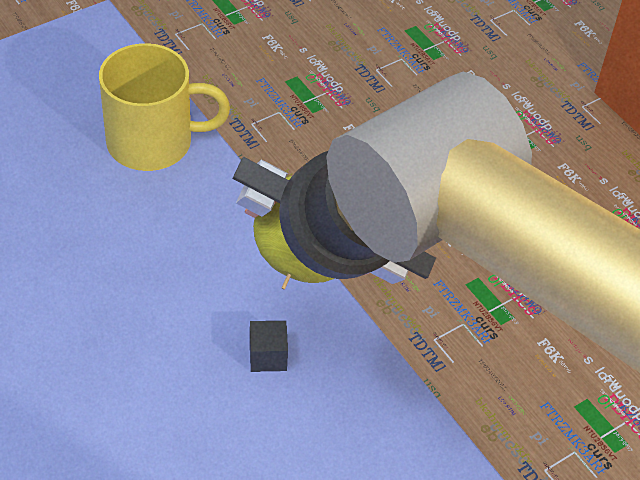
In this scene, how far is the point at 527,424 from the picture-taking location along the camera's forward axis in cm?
187.9

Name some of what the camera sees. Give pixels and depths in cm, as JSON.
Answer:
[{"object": "mug", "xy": [155, 123], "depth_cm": 116.9}]

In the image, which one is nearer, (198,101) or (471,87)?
(471,87)

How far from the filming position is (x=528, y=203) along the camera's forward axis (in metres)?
0.59

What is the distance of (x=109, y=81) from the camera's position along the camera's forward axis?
1.20 meters

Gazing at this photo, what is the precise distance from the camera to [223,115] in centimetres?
120.8

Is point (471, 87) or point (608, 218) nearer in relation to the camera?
point (608, 218)

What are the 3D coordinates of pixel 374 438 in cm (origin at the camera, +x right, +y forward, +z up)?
(4.4, 105.1, -15.9)

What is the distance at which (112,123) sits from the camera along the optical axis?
1183 millimetres

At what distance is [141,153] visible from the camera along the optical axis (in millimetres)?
1197

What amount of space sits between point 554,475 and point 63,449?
973mm

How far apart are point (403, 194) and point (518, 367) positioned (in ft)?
4.50

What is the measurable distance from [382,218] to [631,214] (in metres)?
1.58

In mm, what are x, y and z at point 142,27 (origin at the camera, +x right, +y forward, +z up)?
(-319, 2356, 382)

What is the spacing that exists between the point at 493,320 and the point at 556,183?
55.45 inches

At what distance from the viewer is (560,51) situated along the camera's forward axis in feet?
7.80

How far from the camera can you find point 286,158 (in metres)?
2.18

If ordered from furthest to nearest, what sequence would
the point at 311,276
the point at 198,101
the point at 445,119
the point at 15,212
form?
the point at 198,101 → the point at 15,212 → the point at 311,276 → the point at 445,119
